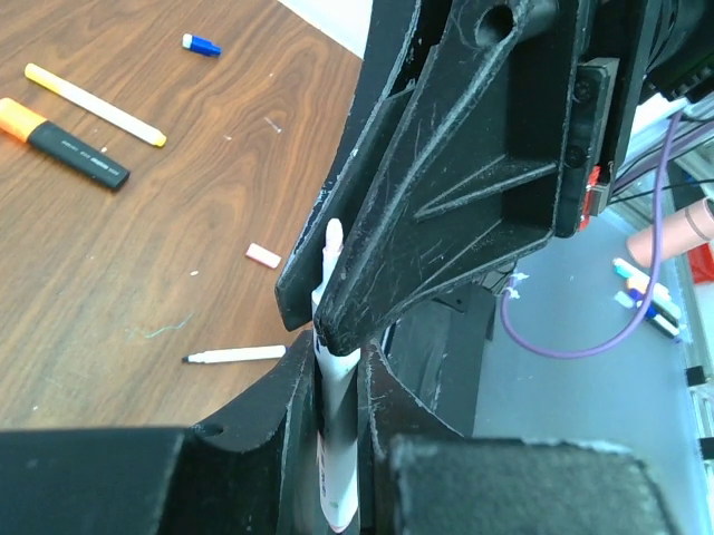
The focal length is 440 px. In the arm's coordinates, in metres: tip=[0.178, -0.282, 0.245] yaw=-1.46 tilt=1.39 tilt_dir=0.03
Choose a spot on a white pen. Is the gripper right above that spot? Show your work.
White pen: at (338, 426)
Spot straight below the gripper: (340, 342)
Offset right in the image ≈ -0.003 m
Offset up in the image ≈ -0.029 m
Image right, in the arm's axes = (cos(yaw), sin(yaw)) = (cos(-1.46), sin(-1.46)) = (0.111, -0.994)
Image up, in the arm's axes = (-sin(yaw), cos(yaw)) = (0.994, 0.111)
Move = offset right * image right + offset up * image up = -0.003 * (0.111, -0.994) + (-0.029) * (0.994, 0.111) = (-0.029, 0.000) m
Target = tip + move = (0.178, -0.282) + (-0.029, 0.000) = (0.149, -0.282) m
Length of the move = sqrt((-0.029)^2 + 0.000^2) = 0.029 m
Lined up (within 0.02 m)? 0.029 >= 0.02, so no
